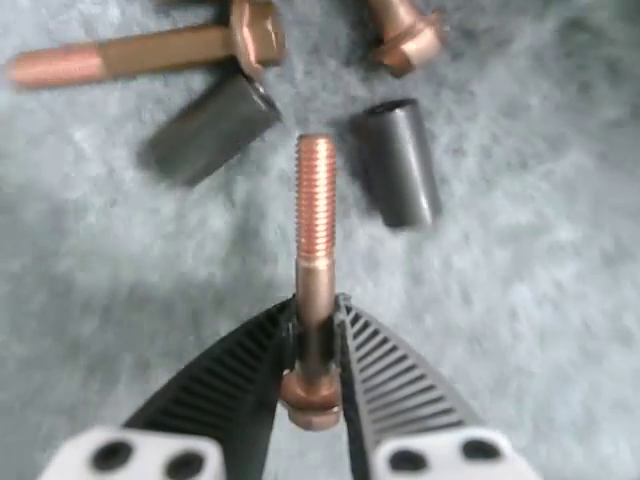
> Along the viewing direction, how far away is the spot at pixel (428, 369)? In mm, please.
98
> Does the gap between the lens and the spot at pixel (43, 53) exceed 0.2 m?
no
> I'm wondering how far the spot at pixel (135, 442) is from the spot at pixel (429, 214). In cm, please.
9.1
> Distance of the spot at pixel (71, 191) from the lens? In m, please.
0.140
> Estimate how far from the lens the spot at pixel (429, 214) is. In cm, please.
12.7
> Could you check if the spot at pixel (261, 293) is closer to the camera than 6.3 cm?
no
